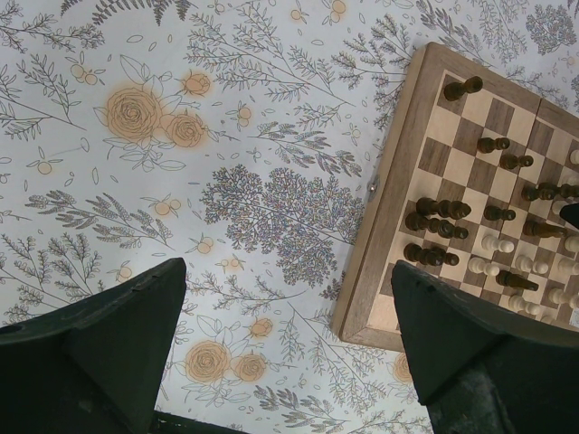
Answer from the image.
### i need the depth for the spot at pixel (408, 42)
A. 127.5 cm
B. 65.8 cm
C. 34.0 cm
C. 34.0 cm

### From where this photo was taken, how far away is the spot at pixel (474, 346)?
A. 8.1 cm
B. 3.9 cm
A. 8.1 cm

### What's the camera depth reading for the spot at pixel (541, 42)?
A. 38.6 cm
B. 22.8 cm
A. 38.6 cm

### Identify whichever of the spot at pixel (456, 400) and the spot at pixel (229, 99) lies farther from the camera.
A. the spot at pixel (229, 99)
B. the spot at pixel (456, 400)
A. the spot at pixel (229, 99)

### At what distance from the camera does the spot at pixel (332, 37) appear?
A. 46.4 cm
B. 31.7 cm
B. 31.7 cm

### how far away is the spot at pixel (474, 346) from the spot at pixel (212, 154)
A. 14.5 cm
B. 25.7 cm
B. 25.7 cm

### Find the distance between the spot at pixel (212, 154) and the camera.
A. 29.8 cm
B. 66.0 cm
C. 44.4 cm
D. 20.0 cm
A. 29.8 cm

